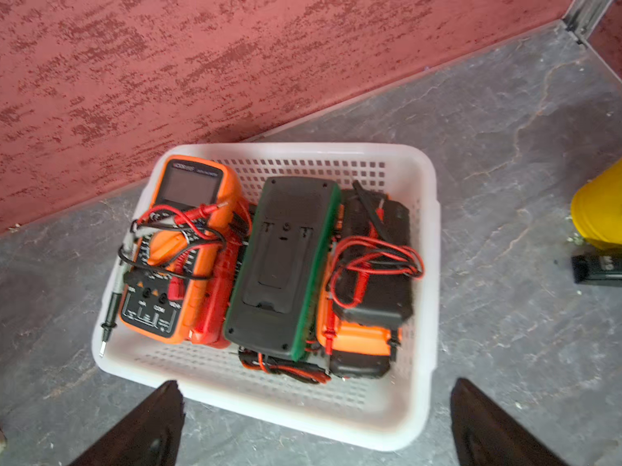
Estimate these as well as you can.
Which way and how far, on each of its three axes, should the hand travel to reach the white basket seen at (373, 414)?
Approximately 5.2 cm right, 15.0 cm down and 9.2 cm forward.
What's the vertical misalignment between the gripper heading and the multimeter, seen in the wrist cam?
Jog 1.3 cm up.
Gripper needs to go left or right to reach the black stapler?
Confirmed: right.
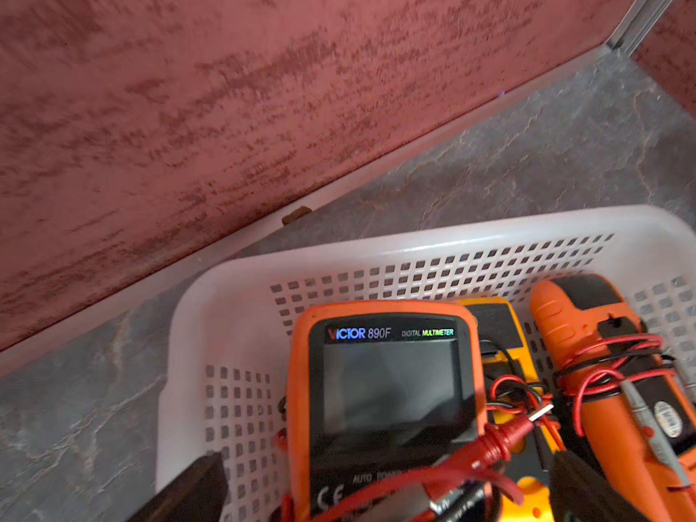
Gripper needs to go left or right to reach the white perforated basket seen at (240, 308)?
Confirmed: left.
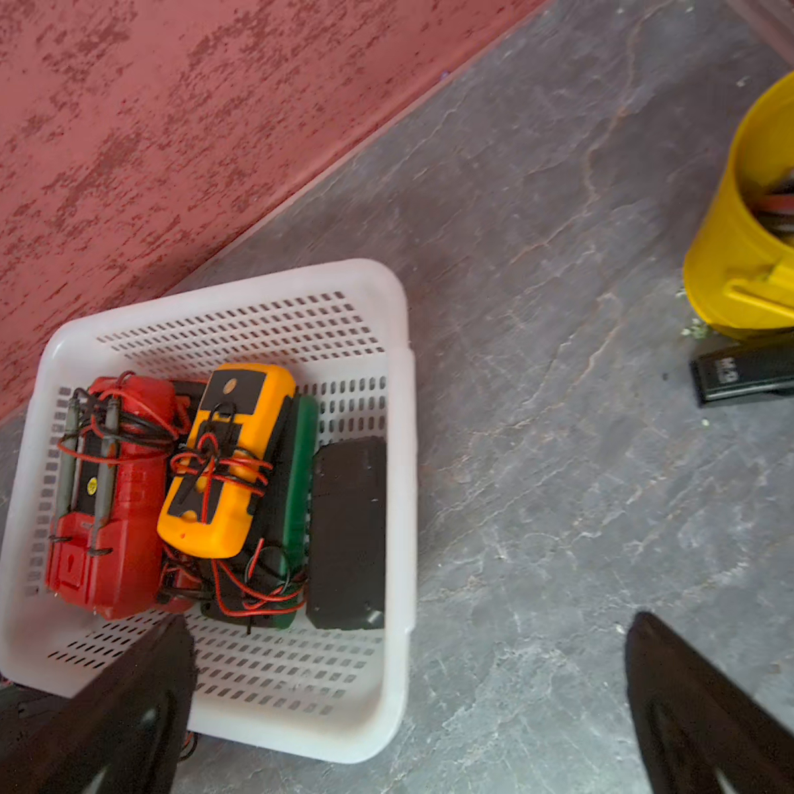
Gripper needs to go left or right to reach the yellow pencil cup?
Confirmed: right.
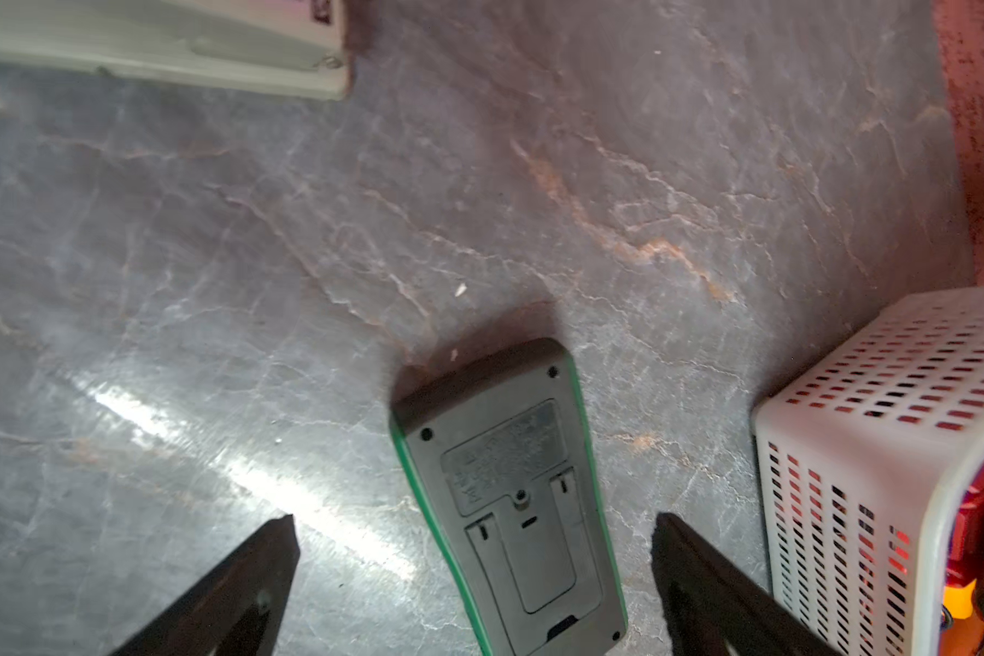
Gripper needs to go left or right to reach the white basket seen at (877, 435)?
Confirmed: right.
